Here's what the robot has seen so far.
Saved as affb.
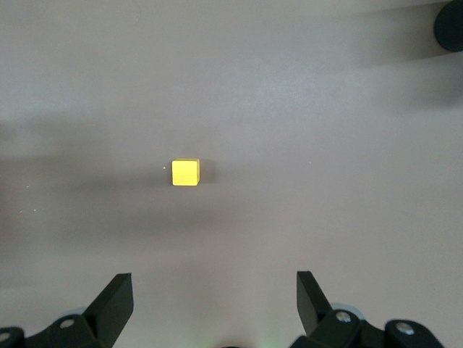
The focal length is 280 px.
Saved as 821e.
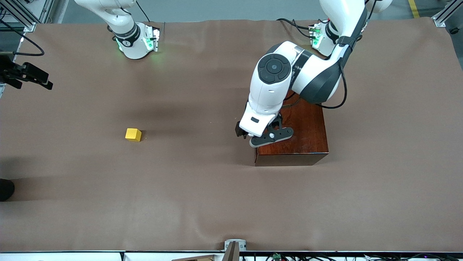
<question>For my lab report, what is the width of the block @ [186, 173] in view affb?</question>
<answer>2 inches</answer>
